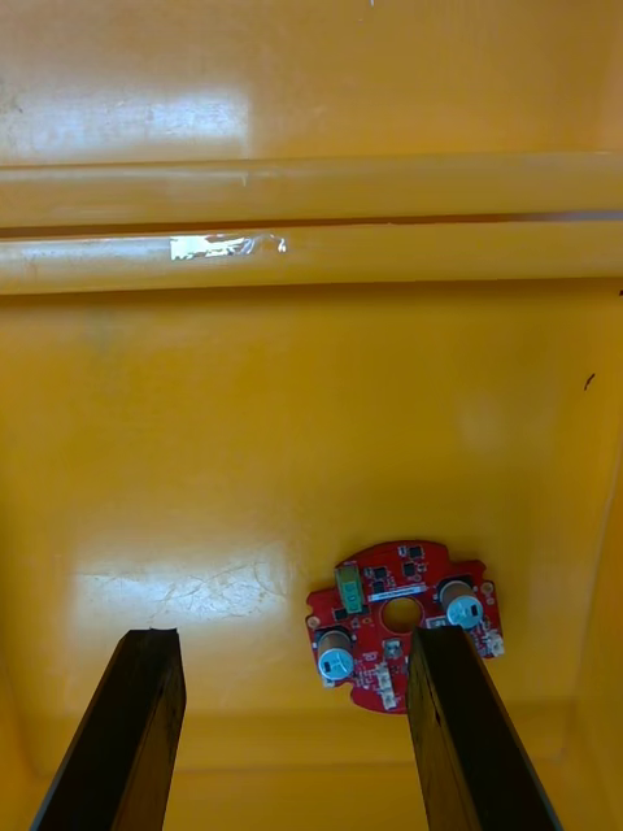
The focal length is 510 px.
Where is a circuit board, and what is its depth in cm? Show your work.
Pixel: (356, 616)
Edge pixels: (319, 670), (485, 568)
Apparent size = sqrt((485 - 319)^2 + (670 - 568)^2) = 195 px
True size: about 9.1 cm
Depth = focal length * true size / apparent size = 510 * 9.1 / 195 = 23.8 cm
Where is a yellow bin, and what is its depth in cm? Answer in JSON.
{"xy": [236, 309], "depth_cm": 20.6}
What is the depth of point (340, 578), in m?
0.236
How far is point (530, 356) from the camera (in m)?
0.213
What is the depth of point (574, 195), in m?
0.133
